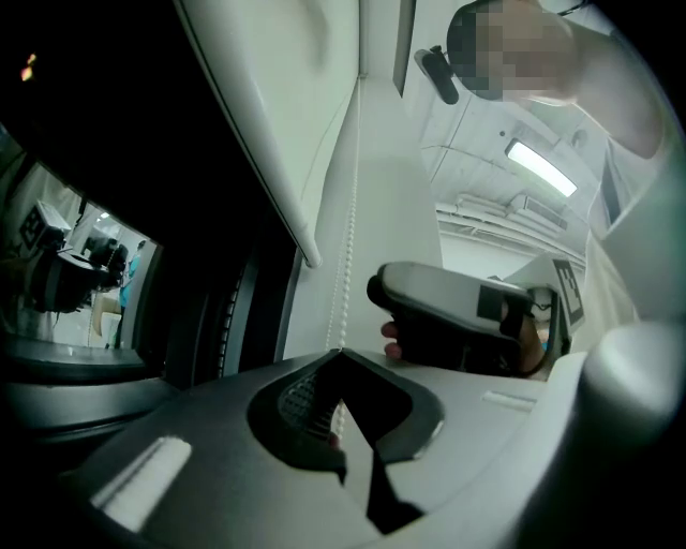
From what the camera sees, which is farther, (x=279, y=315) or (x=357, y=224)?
(x=357, y=224)

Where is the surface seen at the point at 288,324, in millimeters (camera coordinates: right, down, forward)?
(-75, 74, 220)

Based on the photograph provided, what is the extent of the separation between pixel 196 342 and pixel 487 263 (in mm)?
3048

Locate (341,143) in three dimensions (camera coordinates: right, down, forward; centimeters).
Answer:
(0.1, -32.9, 34.7)

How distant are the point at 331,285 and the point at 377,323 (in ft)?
0.28

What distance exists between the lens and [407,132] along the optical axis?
0.36 metres

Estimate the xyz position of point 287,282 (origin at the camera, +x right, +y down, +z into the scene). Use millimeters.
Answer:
(-70, 13, 205)

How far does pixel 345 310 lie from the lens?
0.22 m

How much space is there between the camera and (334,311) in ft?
0.74

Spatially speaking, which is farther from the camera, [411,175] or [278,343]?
[411,175]

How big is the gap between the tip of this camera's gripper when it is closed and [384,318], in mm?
121

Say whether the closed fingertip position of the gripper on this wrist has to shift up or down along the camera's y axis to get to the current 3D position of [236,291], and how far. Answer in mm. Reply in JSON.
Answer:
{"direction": "up", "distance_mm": 33}

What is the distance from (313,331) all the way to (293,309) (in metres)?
0.04

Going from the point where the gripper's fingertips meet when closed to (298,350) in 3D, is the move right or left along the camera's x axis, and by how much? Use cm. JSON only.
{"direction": "left", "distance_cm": 6.7}

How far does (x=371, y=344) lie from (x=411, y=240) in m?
0.18

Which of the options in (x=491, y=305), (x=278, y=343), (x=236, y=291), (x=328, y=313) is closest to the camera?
(x=491, y=305)

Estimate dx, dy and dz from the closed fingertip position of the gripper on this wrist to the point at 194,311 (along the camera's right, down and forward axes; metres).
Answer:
(-0.175, -0.009, 0.035)

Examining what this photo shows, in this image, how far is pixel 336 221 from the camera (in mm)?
271

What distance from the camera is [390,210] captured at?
0.28 metres

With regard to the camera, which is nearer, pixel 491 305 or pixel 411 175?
pixel 491 305

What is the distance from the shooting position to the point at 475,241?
2103 millimetres

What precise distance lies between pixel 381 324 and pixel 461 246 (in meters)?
2.60

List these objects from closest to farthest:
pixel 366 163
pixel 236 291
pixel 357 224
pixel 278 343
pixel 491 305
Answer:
pixel 491 305, pixel 236 291, pixel 278 343, pixel 357 224, pixel 366 163

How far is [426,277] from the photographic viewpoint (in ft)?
0.28

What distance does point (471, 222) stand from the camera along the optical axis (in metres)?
1.77

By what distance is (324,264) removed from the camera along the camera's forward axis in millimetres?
247

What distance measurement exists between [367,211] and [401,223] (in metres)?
0.06
